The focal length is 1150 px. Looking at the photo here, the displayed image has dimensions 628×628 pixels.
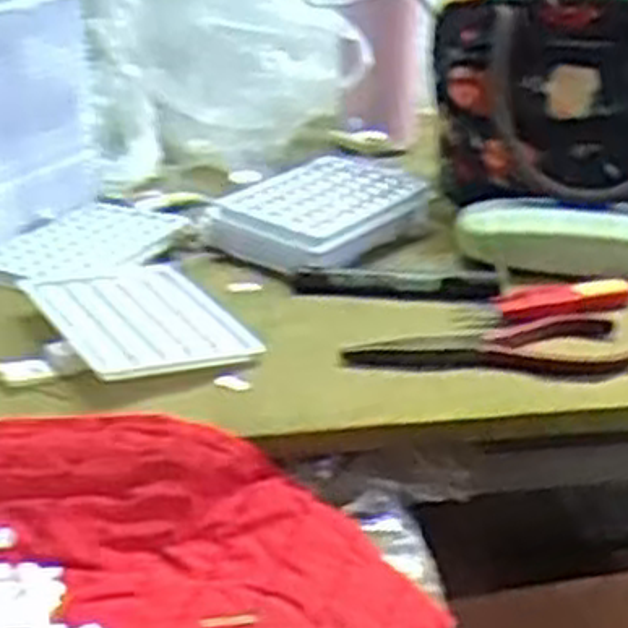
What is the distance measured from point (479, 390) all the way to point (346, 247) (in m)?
0.190

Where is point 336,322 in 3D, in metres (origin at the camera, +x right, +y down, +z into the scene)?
(0.013, 0.005, 0.676)

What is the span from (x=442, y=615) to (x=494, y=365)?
17.6 cm

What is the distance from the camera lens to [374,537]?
1.808 ft

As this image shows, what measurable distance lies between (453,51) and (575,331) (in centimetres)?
23.7

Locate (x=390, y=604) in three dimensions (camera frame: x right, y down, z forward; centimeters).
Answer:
(3.3, 12.7, 49.6)

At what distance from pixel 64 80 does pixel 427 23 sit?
0.303 meters

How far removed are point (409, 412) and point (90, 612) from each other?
0.187m

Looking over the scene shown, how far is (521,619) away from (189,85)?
0.498 m

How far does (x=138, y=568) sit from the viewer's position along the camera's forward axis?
20.43 inches

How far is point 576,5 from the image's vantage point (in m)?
0.768

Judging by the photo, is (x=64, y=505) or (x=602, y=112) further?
(x=602, y=112)

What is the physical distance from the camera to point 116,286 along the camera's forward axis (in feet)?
2.311

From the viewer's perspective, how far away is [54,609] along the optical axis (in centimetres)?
49.0

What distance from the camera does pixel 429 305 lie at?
69.0 centimetres

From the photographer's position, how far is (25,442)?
54.5cm

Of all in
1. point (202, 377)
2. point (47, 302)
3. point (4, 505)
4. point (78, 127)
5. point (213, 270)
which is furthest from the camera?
point (78, 127)

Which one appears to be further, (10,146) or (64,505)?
(10,146)

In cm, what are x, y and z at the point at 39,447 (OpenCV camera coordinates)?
(-13.1, 6.4, 54.6)

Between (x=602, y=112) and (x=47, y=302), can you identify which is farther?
(x=602, y=112)

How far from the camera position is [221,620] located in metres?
0.491

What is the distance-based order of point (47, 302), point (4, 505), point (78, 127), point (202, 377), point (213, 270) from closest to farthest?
point (4, 505) → point (202, 377) → point (47, 302) → point (213, 270) → point (78, 127)

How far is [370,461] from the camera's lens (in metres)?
0.584
